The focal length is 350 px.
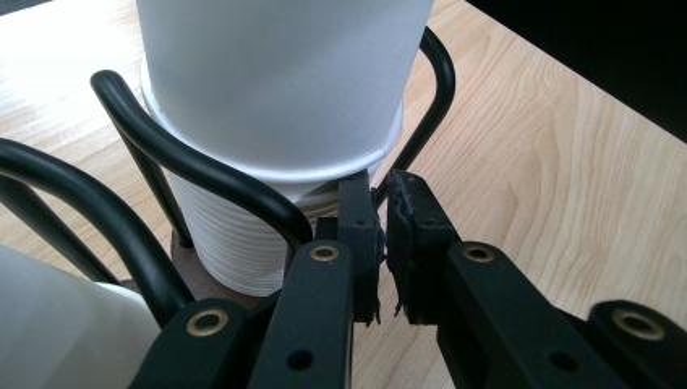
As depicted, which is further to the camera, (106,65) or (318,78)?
(106,65)

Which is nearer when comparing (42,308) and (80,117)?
(42,308)

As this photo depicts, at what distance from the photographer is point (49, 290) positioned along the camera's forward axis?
65mm

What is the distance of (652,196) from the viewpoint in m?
0.294

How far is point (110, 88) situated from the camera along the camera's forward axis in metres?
0.074

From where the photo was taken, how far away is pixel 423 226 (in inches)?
3.02

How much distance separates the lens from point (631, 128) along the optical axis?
0.339m

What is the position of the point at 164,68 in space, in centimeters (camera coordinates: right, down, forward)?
(-4.1, -2.9, 8.0)

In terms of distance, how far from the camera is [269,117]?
0.263 ft

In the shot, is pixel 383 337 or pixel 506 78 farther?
pixel 506 78

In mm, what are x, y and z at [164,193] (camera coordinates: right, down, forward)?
(-71, 0, 140)

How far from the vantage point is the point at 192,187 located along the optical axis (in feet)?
0.307

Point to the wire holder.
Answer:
(201, 170)

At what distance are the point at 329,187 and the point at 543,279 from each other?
200 mm

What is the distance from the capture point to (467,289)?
6.1 centimetres

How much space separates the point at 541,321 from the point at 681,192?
36.8cm

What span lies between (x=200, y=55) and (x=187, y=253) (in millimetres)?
130
